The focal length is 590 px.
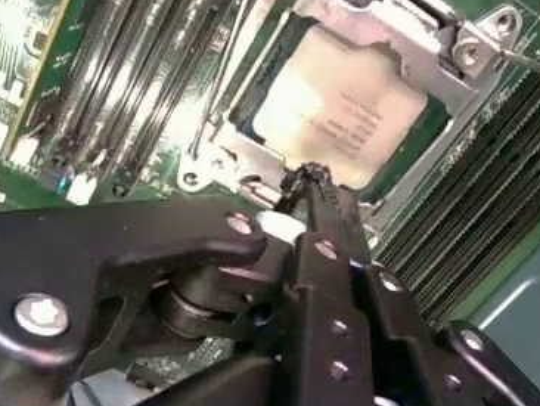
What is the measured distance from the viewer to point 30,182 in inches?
8.11

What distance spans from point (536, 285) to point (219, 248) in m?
0.142

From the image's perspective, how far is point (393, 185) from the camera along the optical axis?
0.199m

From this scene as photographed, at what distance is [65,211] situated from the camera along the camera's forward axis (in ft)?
0.305

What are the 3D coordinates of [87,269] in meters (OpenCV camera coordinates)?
(-0.026, 0.010, 0.083)

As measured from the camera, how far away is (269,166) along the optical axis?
0.193 meters

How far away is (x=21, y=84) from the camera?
7.49 inches

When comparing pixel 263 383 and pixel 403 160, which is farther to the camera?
pixel 403 160

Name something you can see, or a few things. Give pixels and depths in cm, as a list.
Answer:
- cpu (344, 108): 18.2 cm

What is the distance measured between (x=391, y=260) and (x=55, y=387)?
0.159 meters

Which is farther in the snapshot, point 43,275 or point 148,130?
point 148,130

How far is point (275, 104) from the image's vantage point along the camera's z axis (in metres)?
0.182

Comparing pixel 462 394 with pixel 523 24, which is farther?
pixel 523 24

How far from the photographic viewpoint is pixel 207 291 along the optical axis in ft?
0.365

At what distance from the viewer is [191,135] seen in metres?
0.194

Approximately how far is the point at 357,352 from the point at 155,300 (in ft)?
0.140

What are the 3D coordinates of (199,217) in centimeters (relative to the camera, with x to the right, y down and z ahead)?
(-1.3, 0.3, 11.2)
